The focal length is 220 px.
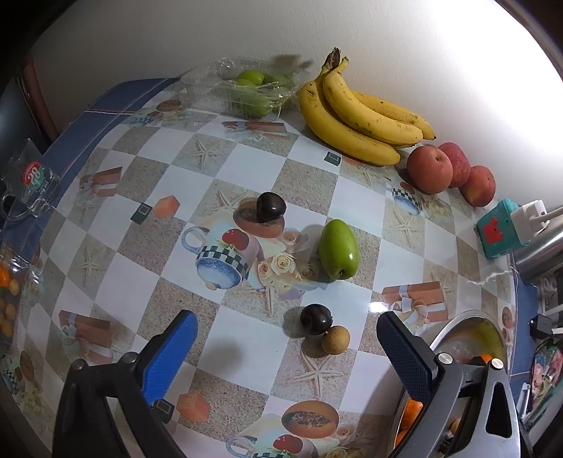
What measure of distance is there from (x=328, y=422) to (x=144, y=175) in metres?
0.341

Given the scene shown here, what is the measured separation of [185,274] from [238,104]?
0.251 m

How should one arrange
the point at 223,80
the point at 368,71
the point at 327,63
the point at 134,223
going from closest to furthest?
the point at 134,223, the point at 327,63, the point at 368,71, the point at 223,80

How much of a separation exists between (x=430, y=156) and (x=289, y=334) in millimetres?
289

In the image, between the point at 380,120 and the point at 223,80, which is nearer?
the point at 380,120

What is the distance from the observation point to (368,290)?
20.2 centimetres

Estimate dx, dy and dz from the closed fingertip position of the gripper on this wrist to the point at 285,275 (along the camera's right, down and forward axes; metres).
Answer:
(0.000, -0.010, 0.067)

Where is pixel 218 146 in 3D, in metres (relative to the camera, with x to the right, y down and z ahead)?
(-0.086, -0.132, 0.247)

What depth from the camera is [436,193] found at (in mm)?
260

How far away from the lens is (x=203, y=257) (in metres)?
0.194

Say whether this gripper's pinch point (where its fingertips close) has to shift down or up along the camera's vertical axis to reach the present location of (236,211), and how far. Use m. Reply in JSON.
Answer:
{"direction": "up", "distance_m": 0.072}

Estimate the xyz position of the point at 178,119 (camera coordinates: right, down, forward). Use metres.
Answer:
(-0.166, -0.200, 0.265)

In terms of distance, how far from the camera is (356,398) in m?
0.160

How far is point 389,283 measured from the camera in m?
0.208

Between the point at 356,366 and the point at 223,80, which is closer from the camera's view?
the point at 356,366

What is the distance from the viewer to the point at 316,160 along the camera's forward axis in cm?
25.7

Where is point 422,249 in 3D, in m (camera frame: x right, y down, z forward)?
(0.171, 0.001, 0.230)

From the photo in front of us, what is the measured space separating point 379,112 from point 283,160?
0.169 m

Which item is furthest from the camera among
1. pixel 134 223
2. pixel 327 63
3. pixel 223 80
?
pixel 223 80

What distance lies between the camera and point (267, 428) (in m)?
0.140

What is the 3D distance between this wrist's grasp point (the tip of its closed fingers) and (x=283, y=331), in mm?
62

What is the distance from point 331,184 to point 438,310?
20.1 centimetres

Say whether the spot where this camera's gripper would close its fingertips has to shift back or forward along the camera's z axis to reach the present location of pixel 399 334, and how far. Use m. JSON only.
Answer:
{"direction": "back", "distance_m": 0.046}

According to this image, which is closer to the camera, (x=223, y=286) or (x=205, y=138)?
(x=223, y=286)

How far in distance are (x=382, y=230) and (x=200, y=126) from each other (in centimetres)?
28.4

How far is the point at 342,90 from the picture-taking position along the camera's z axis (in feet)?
0.733

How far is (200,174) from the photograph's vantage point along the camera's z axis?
229 millimetres
